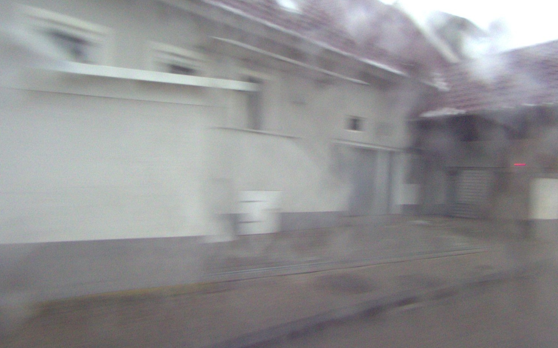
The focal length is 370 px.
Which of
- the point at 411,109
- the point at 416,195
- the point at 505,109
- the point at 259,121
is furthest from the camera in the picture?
the point at 416,195

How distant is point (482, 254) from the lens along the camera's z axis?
7.07 m

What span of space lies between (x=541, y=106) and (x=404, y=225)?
5.01 metres

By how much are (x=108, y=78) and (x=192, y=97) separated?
37.0 inches

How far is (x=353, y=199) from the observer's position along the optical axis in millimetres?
12083

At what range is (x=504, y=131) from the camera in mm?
12878

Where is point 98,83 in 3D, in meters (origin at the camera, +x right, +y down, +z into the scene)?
(-1.93, -0.94, 4.04)

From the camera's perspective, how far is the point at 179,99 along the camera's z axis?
445 cm

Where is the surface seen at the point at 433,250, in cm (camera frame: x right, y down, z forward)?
(297, 141, 704)

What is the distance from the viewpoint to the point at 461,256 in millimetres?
6853

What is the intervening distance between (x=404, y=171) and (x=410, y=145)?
1.04 meters

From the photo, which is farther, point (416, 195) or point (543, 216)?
point (416, 195)

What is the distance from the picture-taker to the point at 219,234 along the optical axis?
23.0 feet

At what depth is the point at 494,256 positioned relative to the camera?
23.4 ft

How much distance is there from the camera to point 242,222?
780cm

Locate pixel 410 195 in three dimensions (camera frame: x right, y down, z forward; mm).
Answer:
(4991, 808, 13891)

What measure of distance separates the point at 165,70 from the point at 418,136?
11940mm

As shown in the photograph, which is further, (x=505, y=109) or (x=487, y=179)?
(x=487, y=179)

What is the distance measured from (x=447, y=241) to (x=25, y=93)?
7790mm

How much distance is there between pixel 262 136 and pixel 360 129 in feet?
16.0

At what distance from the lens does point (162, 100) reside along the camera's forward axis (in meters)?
4.37

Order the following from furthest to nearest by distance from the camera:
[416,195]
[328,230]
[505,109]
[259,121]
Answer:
[416,195] > [505,109] > [259,121] > [328,230]

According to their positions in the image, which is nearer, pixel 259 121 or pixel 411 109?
pixel 259 121
